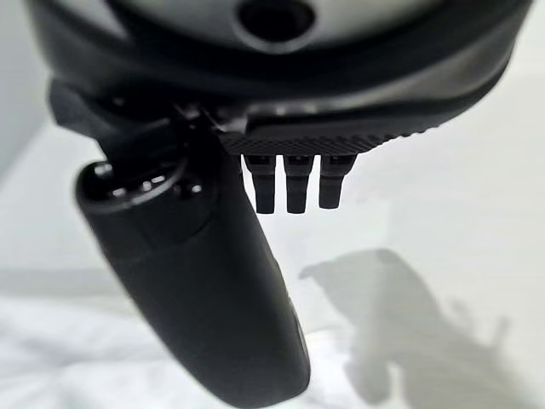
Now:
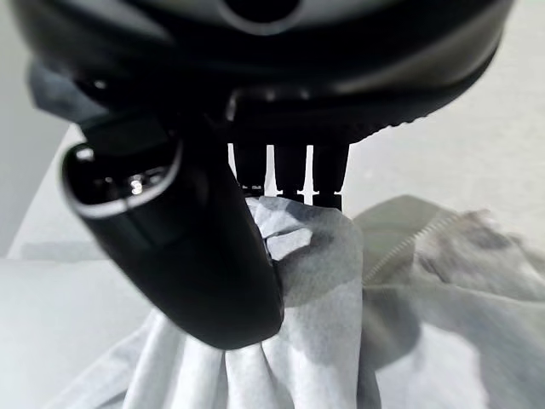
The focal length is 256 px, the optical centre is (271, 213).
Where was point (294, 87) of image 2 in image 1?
on the gripper
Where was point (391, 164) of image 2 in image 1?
[299, 275]
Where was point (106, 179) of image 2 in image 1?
on the gripper
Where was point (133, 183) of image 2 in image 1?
moved
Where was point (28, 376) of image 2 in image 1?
out of view
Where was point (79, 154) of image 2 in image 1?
on the gripper
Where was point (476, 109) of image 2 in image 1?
[355, 262]
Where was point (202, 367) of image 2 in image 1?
out of view
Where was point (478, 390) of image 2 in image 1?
out of view
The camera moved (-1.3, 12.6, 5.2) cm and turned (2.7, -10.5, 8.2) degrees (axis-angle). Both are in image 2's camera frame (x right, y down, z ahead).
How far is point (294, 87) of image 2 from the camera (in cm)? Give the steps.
Same point in image 1: it moves with the camera, so can't triangulate
Depth by eye ≈ 5.1 cm
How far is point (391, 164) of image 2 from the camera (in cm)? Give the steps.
Same point in image 1: (299, 275)
Lens distortion: small
With the camera's turn undone = (299, 275) rotated by (-2.7, 10.5, -8.2) degrees = (359, 282)
Shift in y = 282 − 164 = 118 px
Pixels from centre = 282 − 213 = 69 px
Depth = (focal length × move down − pixels from centre × move ahead) / shift = (256 × 12.6 − 69 × 5.2) / 118 = (3225.6 − 358.8) / 118 = 2866.8 / 118 = 24.3 cm
